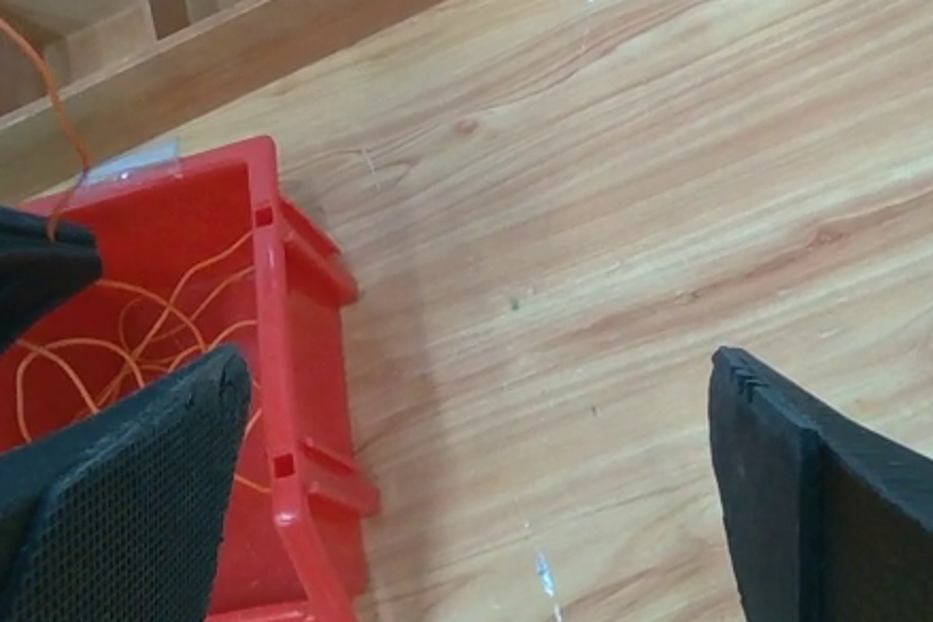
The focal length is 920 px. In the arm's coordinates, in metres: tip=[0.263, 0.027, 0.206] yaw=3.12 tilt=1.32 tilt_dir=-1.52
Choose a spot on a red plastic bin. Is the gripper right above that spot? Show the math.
Red plastic bin: at (177, 211)
Spot straight below the gripper: (637, 542)
Error right in the picture ≈ -0.163 m
Error up in the picture ≈ 0.118 m
Picture right, in the arm's axes = (cos(yaw), sin(yaw)) = (cos(3.12), sin(3.12)) = (-1.000, 0.022)
Picture up, in the arm's axes = (-sin(yaw), cos(yaw)) = (-0.022, -1.000)
Move = error right * picture right + error up * picture up = -0.163 * (-1.000, 0.022) + 0.118 * (-0.022, -1.000) = (0.160, -0.122) m
Goal = tip + move = (0.263, 0.027) + (0.160, -0.122) = (0.423, -0.095) m
Distance to move = sqrt(0.160^2 + (-0.122)^2) = 0.201 m
Lined up (within 0.02 m)? 0.201 >= 0.02, so no
